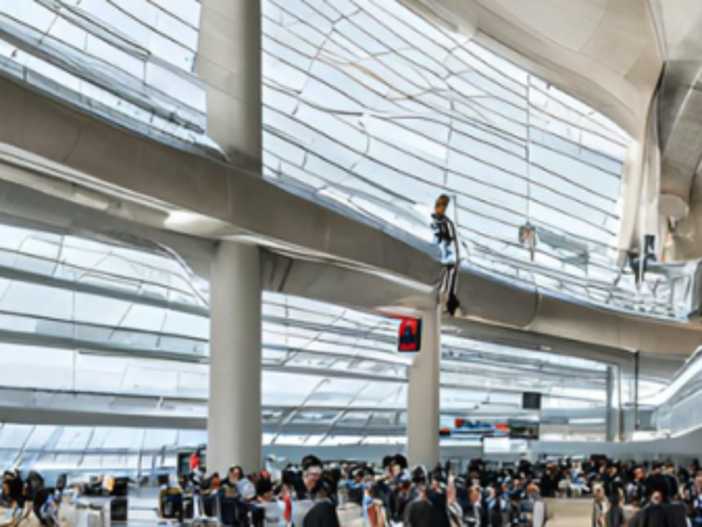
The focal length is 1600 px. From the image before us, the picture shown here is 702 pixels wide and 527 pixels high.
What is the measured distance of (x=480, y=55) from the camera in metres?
49.8

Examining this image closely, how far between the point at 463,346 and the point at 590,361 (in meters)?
10.7

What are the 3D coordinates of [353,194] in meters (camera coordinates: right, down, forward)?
(0.07, -1.49, 34.90)

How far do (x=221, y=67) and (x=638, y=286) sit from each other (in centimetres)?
3006

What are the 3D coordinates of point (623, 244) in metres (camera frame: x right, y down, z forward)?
(11.12, -0.76, 64.56)

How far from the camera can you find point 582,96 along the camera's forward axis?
48956 millimetres

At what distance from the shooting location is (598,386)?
67480 millimetres

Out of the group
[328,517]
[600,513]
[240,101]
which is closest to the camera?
[328,517]

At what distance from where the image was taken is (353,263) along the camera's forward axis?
33427mm

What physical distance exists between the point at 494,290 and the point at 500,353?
16434 mm

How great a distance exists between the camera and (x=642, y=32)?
130ft

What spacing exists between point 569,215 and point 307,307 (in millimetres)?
18399

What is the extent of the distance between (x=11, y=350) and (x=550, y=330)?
1920cm

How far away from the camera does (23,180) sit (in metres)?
24.7

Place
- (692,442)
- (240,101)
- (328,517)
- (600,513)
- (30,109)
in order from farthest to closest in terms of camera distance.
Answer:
(692,442) > (240,101) > (30,109) > (600,513) > (328,517)

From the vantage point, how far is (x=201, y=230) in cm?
2903

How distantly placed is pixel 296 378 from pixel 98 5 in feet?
62.5

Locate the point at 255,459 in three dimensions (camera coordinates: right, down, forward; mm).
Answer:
(-1792, 3728, 30922)

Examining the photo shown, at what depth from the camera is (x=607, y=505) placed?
19409 millimetres

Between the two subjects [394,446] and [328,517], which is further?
[394,446]

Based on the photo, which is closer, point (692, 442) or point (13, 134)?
point (13, 134)

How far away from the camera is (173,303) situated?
37931 millimetres

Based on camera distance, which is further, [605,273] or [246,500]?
[605,273]
